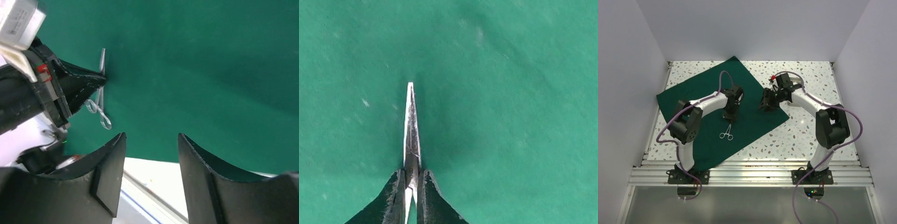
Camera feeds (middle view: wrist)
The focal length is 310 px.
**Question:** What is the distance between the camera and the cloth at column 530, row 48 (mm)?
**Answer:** About 120 millimetres.

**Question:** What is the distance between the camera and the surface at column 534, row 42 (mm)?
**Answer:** About 118 millimetres.

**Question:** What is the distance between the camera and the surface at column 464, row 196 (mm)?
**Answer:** About 167 millimetres.

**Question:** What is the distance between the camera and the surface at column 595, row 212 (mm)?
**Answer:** About 184 millimetres.

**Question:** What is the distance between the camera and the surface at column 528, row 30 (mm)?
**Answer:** About 115 millimetres.

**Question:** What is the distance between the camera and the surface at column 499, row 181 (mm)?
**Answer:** About 162 millimetres.

